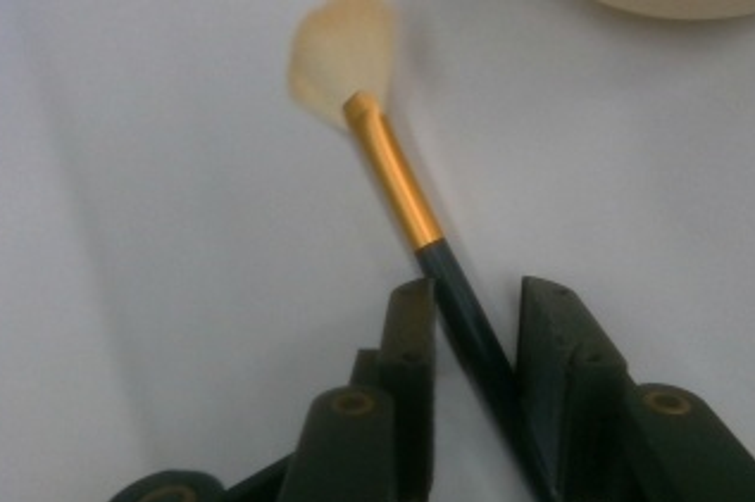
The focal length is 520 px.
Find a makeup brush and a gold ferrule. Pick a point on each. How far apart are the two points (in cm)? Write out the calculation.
Makeup brush: at (341, 51), depth ≈ 11.1 cm
Gold ferrule: at (363, 113), depth ≈ 10.9 cm
Offset in the image plane ≈ 1.5 cm
Depth offset = 11.1 − 10.9 = 0.2 cm
Total distance = √(offset in the image plane² + depth offset²) = √(1.5² + 0.2²) = 1.5 cm
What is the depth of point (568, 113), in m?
0.11
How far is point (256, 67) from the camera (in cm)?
11.2
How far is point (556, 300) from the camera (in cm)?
8.4
